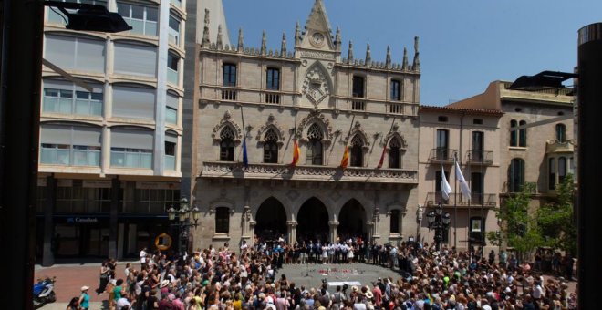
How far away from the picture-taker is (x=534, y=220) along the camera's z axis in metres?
32.1

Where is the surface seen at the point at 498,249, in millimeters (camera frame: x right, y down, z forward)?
(16150, 7721, 37344)

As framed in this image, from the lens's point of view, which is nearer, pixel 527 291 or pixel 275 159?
pixel 527 291

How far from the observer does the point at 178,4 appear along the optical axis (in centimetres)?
3014

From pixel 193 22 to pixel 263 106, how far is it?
761 centimetres

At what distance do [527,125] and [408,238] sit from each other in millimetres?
30560

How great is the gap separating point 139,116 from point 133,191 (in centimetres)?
582

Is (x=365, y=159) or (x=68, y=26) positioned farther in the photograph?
(x=365, y=159)

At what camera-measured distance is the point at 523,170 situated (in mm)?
39062

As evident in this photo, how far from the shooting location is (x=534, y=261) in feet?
110

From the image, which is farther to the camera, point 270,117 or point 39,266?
point 270,117

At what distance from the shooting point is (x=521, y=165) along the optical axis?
39156mm

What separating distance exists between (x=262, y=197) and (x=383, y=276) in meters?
11.1

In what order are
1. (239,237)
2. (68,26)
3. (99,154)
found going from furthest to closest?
(239,237) → (99,154) → (68,26)

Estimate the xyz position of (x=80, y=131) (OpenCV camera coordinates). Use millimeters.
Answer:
(-12814, -1353, 26562)

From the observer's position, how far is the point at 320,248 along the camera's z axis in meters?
29.2

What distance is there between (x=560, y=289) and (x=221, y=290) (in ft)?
39.5

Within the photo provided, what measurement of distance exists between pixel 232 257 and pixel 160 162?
854 cm

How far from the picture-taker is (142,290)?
49.5 ft

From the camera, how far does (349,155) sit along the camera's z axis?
35.4 m

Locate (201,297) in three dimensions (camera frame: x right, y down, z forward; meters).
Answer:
(-3.17, 4.53, 14.50)

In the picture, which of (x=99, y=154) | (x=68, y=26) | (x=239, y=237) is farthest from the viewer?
(x=239, y=237)

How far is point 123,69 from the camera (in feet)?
90.0
